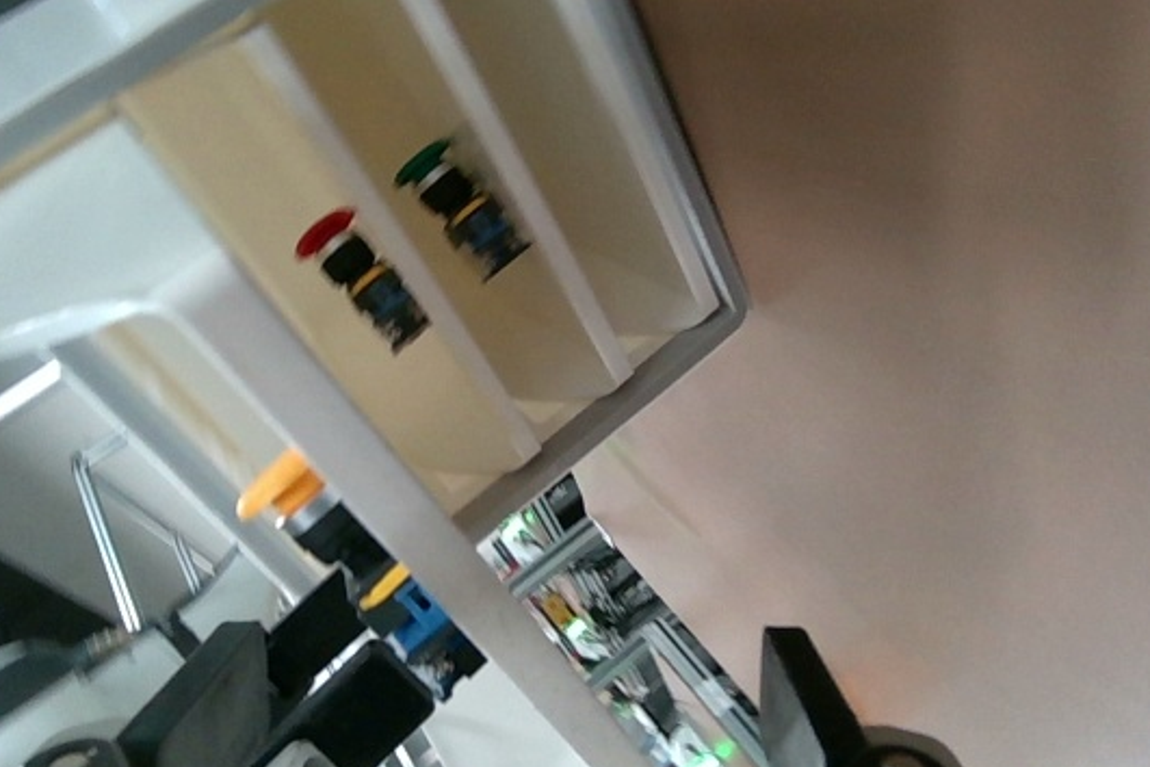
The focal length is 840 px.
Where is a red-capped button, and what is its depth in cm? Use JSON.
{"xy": [358, 269], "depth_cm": 43.6}
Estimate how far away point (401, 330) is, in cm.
44.2
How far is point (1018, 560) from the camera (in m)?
0.410
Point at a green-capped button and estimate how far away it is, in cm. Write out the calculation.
Pixel: (453, 206)
Endpoints: (415, 154), (508, 265)
Span in the image = √((508 - 415)² + (265 - 154)²) = 145 px
Actual span ≈ 7.8 cm
Depth = focal length · actual span / span in the image = 840 · 7.8 / 145 = 45.2 cm
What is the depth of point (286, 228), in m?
0.445
